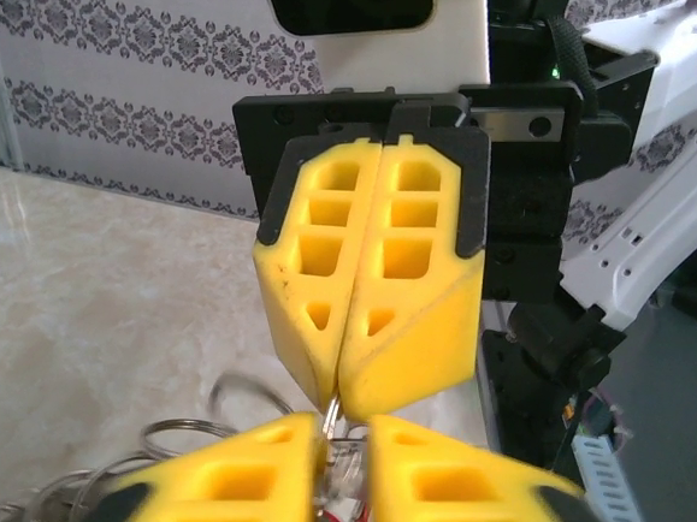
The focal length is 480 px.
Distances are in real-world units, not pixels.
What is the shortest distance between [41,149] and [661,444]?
3.042 feet

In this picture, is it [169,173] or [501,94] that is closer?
[501,94]

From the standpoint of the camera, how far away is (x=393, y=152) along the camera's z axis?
116mm

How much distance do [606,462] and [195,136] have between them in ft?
2.165

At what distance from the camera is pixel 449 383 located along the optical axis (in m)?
0.107

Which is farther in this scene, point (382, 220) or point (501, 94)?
point (501, 94)

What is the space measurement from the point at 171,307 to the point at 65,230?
19.9 cm

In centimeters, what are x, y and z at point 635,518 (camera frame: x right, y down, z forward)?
(25.4, 22.9, 41.8)

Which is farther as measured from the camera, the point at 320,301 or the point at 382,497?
the point at 320,301

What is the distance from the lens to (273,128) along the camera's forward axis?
145 millimetres

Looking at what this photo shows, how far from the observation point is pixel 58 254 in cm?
55.1

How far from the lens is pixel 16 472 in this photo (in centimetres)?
35.0

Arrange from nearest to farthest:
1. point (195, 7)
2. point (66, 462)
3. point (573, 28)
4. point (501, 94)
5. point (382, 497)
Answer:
point (382, 497) → point (501, 94) → point (573, 28) → point (66, 462) → point (195, 7)

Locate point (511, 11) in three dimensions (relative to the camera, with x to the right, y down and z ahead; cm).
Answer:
(6.4, -9.9, 18.8)

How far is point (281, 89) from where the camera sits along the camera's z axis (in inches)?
25.69

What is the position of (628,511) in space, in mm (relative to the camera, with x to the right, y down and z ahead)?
(251, 225, 422)

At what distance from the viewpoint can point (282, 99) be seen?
0.143m

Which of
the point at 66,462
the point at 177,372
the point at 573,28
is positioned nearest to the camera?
the point at 573,28

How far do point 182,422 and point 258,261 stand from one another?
14.05 inches

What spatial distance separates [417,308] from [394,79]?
0.082 m

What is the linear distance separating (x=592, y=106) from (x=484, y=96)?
11.2 centimetres

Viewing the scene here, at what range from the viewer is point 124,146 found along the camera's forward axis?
2.369 feet

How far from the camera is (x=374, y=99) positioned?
135 millimetres
